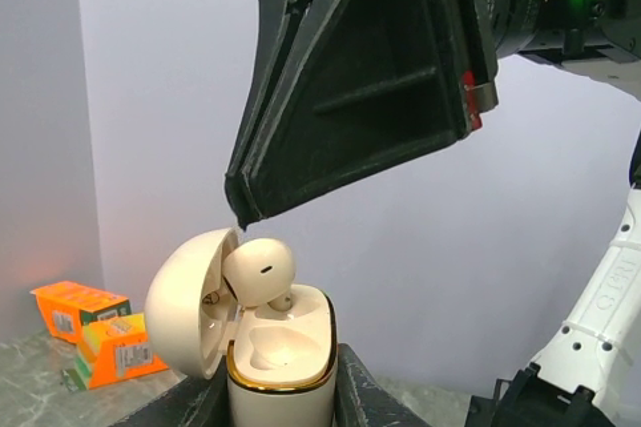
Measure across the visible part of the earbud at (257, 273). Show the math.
Real span ≈ 1.7 cm
Edge pixels: (255, 307), (261, 238)
Apparent span = sqrt((261 - 255)^2 + (307 - 238)^2) = 69 px
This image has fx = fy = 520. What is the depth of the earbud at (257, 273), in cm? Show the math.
Depth = focal length * real span / apparent span = 520 * 1.7 / 69 = 12.8 cm
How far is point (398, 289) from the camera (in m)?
0.760
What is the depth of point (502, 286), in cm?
70.3
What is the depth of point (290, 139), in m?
0.141
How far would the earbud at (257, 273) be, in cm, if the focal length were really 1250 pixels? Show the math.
Depth = focal length * real span / apparent span = 1250 * 1.7 / 69 = 30.8 cm
